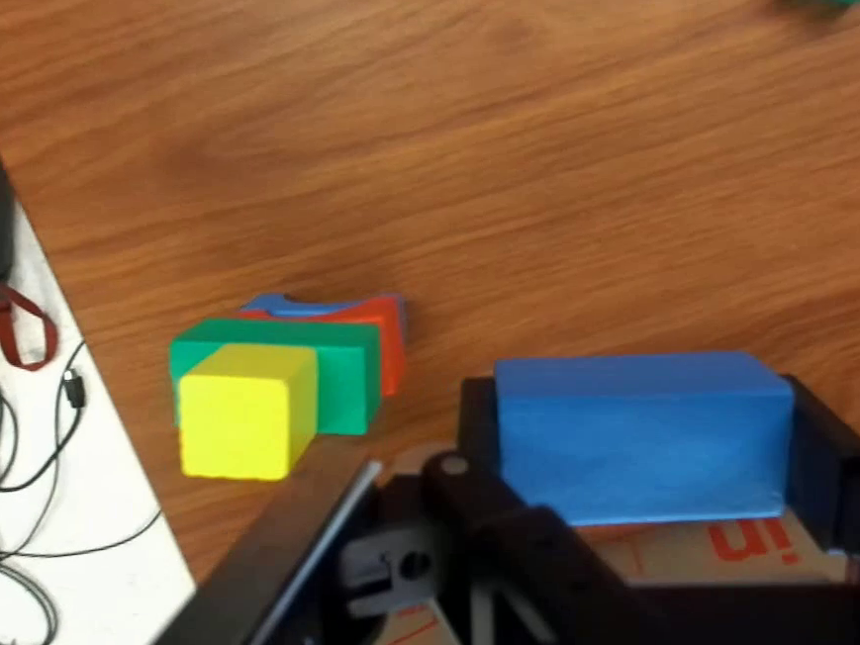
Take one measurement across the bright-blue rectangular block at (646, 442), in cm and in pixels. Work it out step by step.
Actual size ≈ 3.6 cm
Edges: (643, 356), (649, 523)
Size in the image = √((649 - 643)² + (523 - 356)²) = 167 px
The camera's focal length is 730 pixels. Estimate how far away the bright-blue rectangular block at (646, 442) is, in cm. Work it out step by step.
Depth = focal length × actual size / size in the image = 730 × 3.6 / 167 = 15.7 cm
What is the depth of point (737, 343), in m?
0.320
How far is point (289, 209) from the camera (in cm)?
30.6
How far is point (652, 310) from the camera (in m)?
0.316
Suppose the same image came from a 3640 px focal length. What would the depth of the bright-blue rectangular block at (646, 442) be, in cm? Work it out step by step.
Depth = focal length × actual size / size in the image = 3640 × 3.6 / 167 = 78.5 cm
